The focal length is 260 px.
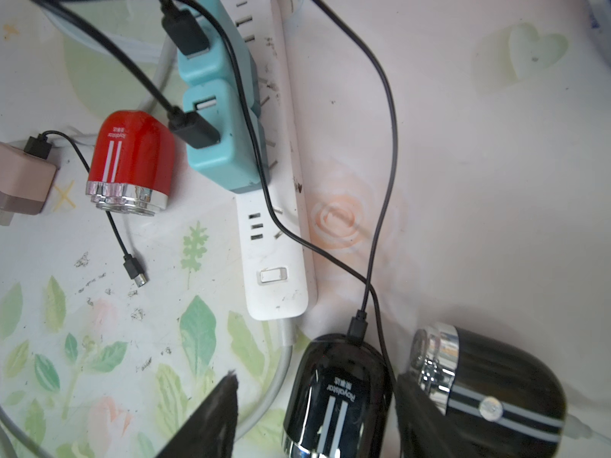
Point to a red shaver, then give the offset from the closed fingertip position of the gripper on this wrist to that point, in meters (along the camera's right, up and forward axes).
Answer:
(130, 158), offset (-0.127, 0.100, 0.095)

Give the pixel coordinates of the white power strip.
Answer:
(274,257)

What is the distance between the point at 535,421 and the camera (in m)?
0.113

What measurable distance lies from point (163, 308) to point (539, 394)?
0.790 ft

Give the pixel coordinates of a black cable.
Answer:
(394, 126)

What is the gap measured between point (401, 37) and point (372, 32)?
21 millimetres

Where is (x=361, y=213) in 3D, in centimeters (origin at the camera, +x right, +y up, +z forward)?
(3.9, 1.0, 17.5)

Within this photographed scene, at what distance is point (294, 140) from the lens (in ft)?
0.584

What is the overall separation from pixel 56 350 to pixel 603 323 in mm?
393

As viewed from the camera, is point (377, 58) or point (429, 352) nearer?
point (429, 352)

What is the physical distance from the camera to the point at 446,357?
0.125m

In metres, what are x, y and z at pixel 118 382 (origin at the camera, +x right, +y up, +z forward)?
(-0.149, -0.114, 0.206)

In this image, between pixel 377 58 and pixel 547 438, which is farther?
pixel 377 58

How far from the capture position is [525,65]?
16.0cm

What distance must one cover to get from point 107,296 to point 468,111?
302 mm

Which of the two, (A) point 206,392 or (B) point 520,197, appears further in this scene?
(A) point 206,392

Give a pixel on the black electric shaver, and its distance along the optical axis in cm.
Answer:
(338, 401), 13.5 cm

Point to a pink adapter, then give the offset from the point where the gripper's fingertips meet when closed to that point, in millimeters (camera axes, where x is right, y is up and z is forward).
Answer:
[15, 182], offset (-249, 91, 136)

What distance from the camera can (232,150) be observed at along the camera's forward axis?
125 millimetres

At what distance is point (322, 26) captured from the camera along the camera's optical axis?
198 mm

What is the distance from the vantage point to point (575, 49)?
0.154 meters

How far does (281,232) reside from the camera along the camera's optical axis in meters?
0.160
